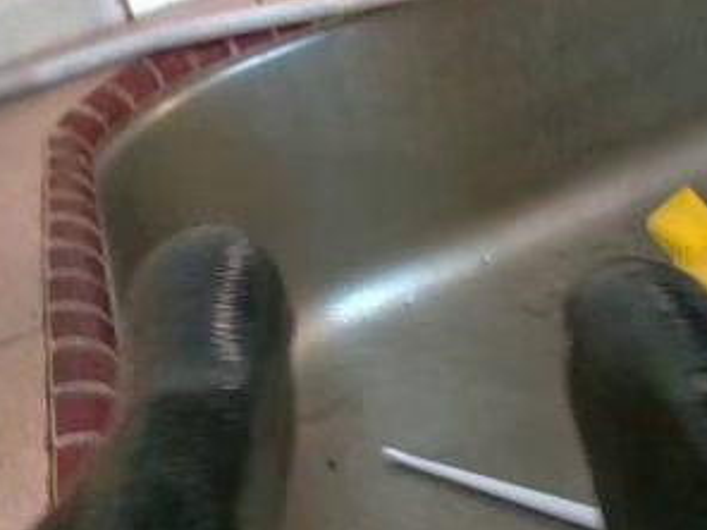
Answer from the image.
How far off is the spot at pixel [254, 263] from whoever took this picture? Round it. about 10 cm
Can you tell how far the spot at pixel [564, 237] is from the camera? Round it. about 47 cm
distance from camera to the spot at pixel [127, 168]? Round it. about 37 cm
Check which of the spot at pixel [182, 452] and the spot at pixel [347, 407] is farther from the camera. the spot at pixel [347, 407]
